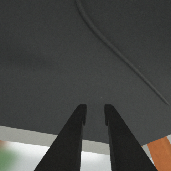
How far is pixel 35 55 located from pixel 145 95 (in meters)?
0.185

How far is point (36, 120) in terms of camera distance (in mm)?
248

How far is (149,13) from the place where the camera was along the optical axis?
83 mm

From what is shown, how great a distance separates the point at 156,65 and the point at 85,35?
0.333ft

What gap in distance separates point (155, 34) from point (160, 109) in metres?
0.160

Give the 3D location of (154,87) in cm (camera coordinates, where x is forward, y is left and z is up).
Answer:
(13.6, -11.2, -0.3)

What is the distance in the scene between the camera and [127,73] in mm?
129

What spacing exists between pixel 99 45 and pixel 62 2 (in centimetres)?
5.2

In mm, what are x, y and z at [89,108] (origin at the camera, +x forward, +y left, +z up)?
(195, -9, -50)

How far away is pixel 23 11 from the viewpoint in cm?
9.6

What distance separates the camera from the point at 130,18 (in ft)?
0.288

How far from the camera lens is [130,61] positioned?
114mm

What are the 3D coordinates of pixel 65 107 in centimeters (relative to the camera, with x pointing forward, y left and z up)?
(20.1, 4.3, -4.8)

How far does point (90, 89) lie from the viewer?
0.158m

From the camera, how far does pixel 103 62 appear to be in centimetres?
12.2

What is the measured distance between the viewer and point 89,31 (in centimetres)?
10.0
